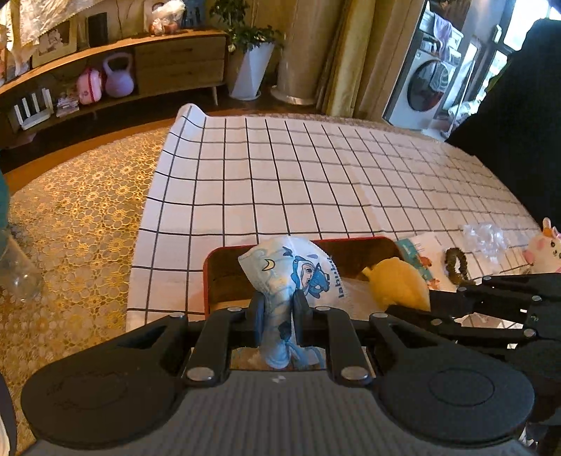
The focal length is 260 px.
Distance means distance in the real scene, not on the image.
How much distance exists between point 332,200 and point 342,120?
0.275 meters

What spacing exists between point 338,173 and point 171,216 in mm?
258

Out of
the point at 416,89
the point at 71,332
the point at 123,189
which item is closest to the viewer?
the point at 71,332

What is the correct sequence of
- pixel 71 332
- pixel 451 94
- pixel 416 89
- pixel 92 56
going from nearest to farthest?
pixel 71 332, pixel 92 56, pixel 416 89, pixel 451 94

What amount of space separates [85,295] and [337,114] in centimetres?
166.8

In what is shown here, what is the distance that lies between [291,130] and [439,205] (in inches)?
12.06

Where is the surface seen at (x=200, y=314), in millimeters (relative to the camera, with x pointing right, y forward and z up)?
(-73, 230, -75)

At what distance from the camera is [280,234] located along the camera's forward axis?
12.21 inches

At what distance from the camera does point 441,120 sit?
1.900m

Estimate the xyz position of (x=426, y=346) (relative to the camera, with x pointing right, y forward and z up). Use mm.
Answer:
(47, 68, -36)

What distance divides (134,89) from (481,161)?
1.629 m

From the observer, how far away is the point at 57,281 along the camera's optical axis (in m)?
0.220

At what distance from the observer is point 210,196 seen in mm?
331

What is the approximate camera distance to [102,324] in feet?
0.679

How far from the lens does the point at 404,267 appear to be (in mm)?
179

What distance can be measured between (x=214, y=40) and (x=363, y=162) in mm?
1239

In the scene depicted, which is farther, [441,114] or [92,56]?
[441,114]

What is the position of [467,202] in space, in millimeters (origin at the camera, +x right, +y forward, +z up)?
(388, 436, 63)

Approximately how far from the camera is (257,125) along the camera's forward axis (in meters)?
0.459

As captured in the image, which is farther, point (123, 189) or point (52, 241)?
point (123, 189)

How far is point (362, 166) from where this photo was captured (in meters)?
0.430

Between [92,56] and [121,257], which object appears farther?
[92,56]

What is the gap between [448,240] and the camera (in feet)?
1.161
